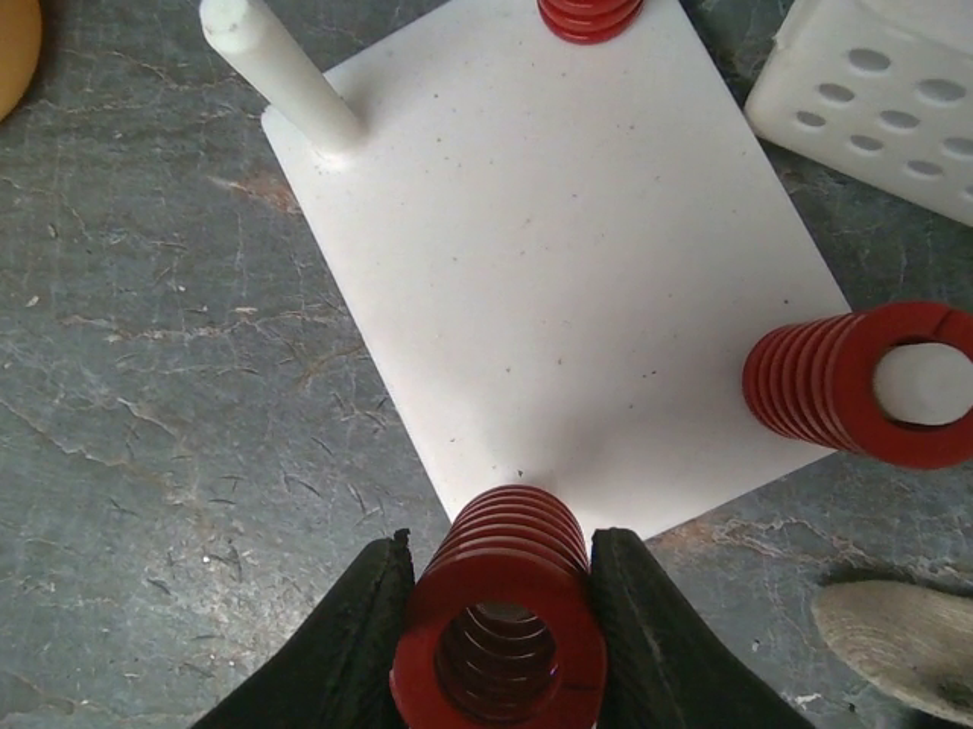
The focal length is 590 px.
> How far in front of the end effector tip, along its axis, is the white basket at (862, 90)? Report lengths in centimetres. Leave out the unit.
6.7
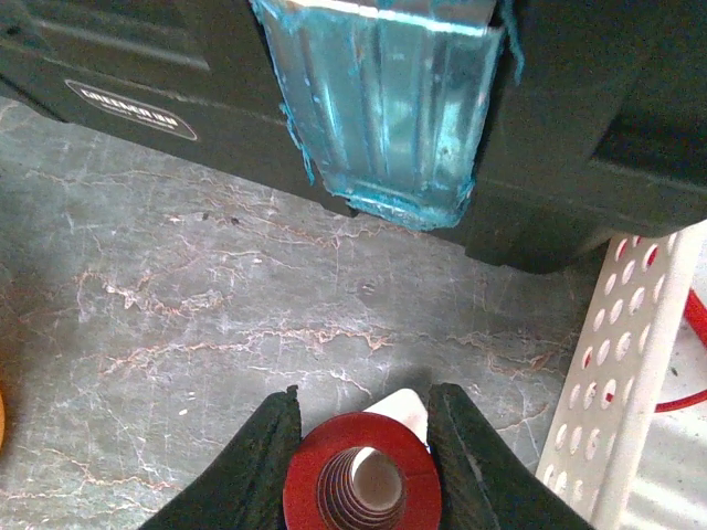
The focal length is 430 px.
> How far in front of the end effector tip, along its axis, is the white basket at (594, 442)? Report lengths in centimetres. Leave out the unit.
0.9
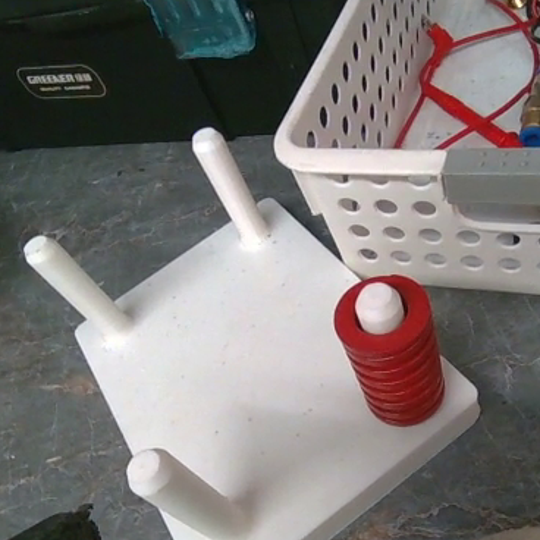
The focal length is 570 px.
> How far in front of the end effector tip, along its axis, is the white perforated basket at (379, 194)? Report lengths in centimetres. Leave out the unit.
13.5
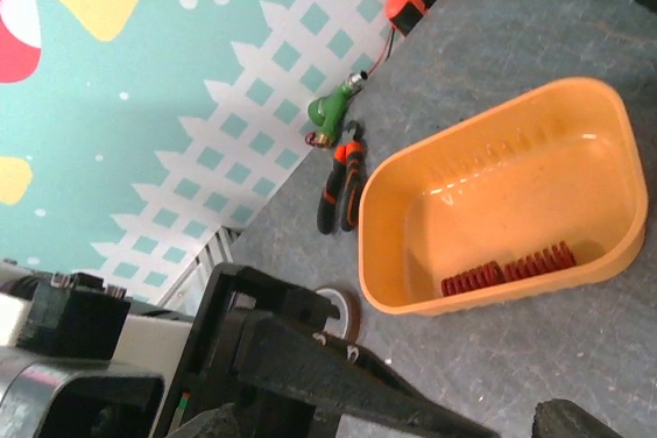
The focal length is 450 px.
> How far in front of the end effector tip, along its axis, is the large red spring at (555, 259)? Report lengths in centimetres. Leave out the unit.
25.7
